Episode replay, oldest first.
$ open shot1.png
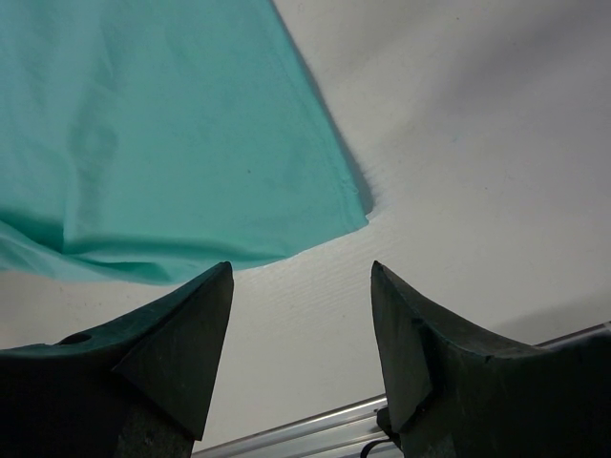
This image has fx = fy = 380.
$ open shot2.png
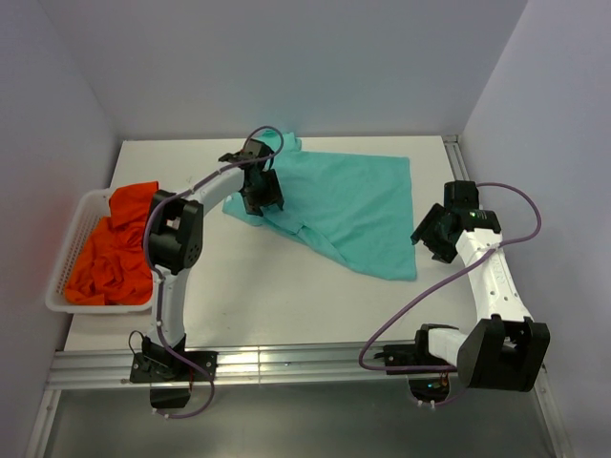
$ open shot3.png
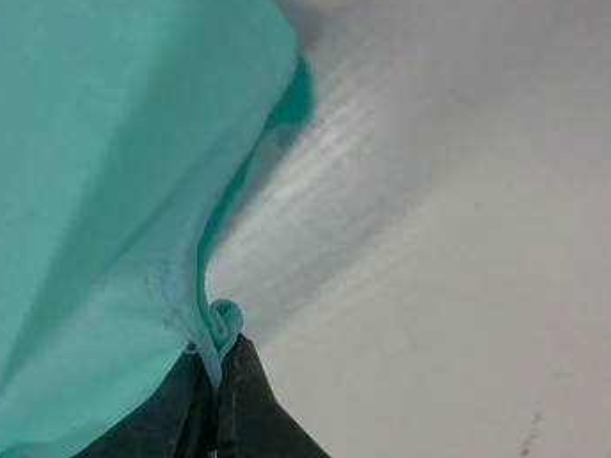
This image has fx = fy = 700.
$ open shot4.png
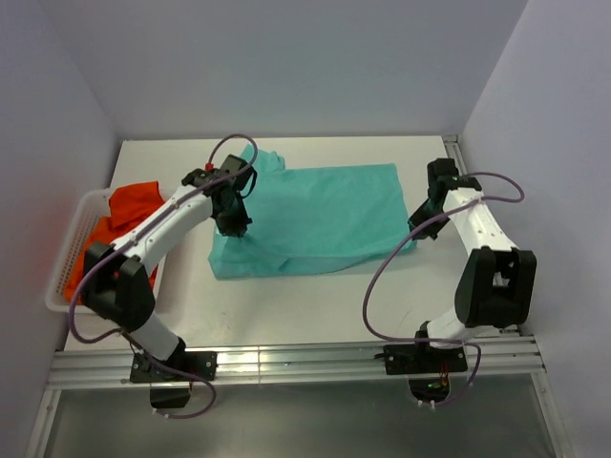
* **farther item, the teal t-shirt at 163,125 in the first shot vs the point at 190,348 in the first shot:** The teal t-shirt at 163,125 in the first shot
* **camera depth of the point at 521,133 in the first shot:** 8.6 inches
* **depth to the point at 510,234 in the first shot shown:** 9.8 inches
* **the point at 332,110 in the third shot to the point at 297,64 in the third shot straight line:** 0.7 inches
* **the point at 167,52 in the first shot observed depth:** 9.4 inches
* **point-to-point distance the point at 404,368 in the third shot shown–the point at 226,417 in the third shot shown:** 7.1 inches
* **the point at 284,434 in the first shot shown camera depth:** 15.7 inches
